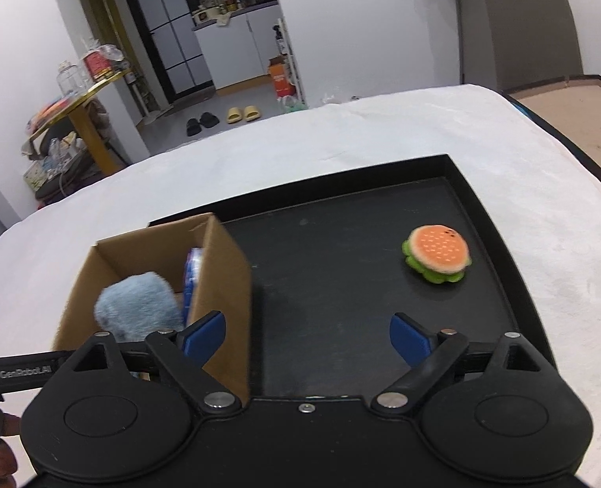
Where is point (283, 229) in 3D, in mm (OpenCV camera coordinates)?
(-20, -17, 339)

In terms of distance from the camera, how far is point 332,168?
0.419m

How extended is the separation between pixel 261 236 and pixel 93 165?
4.691ft

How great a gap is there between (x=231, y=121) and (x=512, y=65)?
5.554ft

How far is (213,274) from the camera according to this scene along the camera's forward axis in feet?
0.670

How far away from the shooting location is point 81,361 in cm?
6.6

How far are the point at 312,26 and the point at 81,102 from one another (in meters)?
1.059

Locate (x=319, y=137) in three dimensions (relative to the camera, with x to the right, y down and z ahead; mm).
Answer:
(34, -187, 495)

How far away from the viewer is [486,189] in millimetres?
310

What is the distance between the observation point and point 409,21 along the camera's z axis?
108.2 centimetres

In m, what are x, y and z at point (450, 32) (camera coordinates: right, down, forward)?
(0.778, -1.113, 1.100)

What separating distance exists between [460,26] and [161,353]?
1.757 metres

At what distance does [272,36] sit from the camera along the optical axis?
2026mm

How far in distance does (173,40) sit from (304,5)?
207.6 cm

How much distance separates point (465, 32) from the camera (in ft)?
3.418

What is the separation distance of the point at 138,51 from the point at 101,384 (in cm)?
347.0

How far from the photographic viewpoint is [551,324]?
7.16 inches

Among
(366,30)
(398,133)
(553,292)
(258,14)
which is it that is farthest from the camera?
(258,14)

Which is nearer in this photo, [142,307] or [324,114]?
[142,307]

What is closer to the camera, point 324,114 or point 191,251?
point 191,251

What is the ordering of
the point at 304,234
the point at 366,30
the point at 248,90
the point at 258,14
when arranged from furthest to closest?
the point at 248,90, the point at 258,14, the point at 366,30, the point at 304,234

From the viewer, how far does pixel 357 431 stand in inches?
1.87

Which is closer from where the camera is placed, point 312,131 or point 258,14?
point 312,131
